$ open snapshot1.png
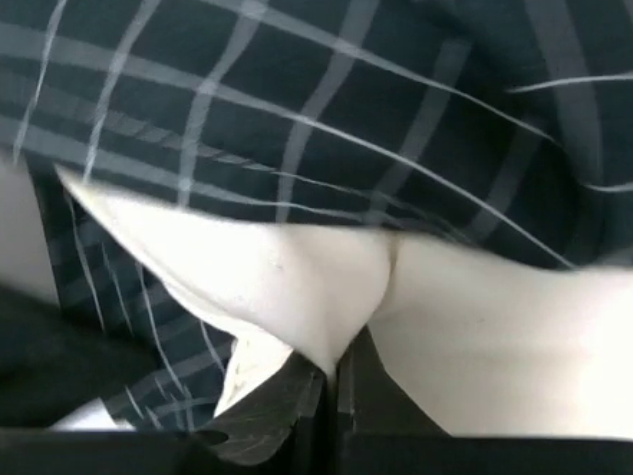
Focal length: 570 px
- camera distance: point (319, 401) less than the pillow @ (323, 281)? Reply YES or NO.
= YES.
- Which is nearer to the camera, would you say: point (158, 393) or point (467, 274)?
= point (467, 274)
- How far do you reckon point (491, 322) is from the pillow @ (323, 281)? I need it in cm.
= 7.0
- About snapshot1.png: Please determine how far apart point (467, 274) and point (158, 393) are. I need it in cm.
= 11.8
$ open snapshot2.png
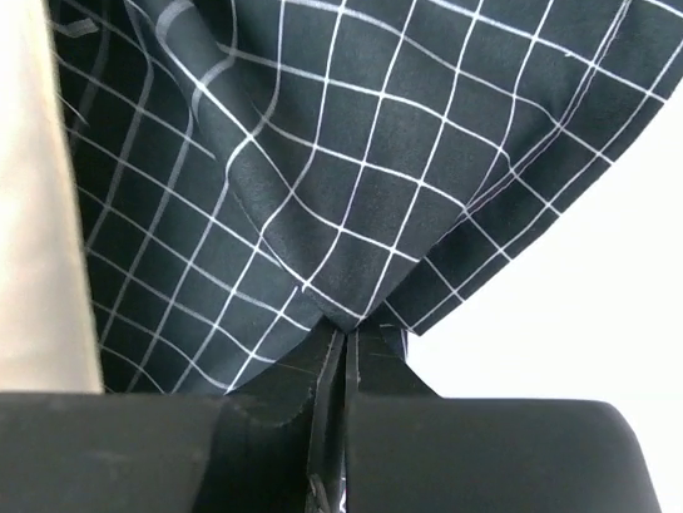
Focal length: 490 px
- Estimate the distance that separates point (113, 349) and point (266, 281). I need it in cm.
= 6.3
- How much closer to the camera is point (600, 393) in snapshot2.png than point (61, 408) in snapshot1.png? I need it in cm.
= 2.8
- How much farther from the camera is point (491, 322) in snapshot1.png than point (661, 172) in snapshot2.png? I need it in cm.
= 3.9
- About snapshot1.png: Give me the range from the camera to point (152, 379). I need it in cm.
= 20.6
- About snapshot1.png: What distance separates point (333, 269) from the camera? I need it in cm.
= 13.8
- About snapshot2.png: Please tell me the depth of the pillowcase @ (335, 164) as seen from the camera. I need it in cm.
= 13.5
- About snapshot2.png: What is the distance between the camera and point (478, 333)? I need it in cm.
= 16.2
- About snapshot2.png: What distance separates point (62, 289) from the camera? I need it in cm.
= 13.1
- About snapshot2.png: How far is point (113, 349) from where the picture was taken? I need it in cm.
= 17.7
